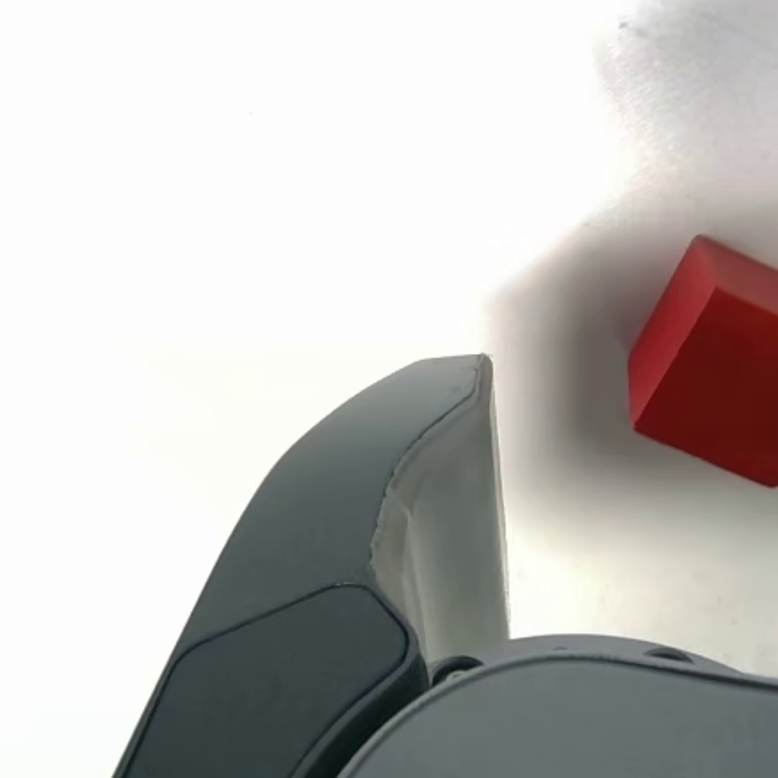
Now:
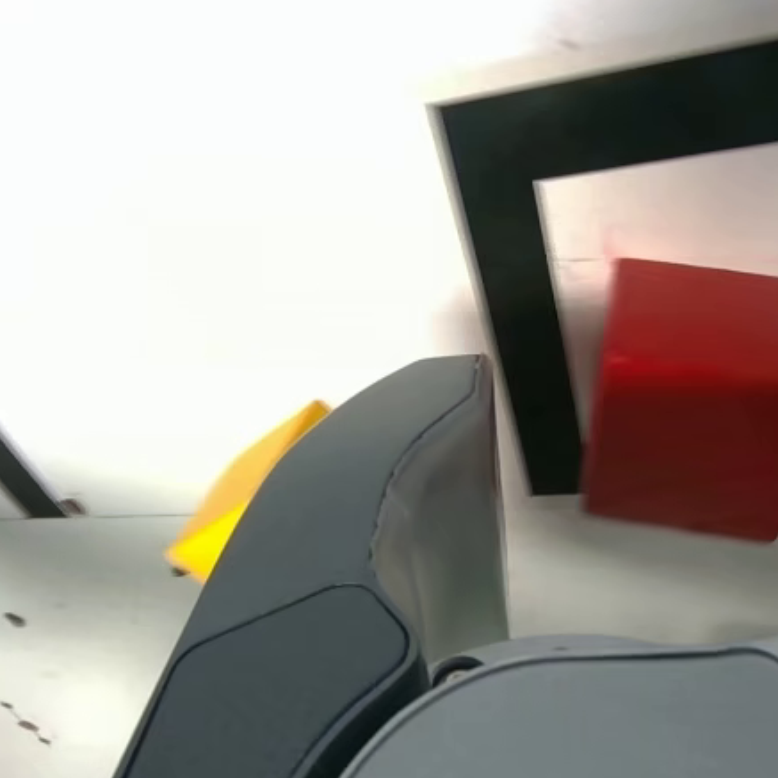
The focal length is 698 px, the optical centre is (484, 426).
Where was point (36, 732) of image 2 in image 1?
out of view
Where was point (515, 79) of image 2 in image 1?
out of view
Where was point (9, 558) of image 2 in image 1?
out of view
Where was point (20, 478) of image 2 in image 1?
out of view
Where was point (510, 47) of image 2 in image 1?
out of view
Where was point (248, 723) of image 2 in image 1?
on the gripper
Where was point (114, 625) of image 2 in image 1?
out of view
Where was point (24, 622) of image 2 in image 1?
out of view
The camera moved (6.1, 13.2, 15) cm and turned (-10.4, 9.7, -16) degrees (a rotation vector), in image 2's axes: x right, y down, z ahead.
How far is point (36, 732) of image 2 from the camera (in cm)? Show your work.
Match in image 1: out of view, so can't triangulate
Depth ≈ 38.4 cm
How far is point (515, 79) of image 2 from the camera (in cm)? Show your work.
Match in image 1: out of view, so can't triangulate
Depth ≈ 13.1 cm
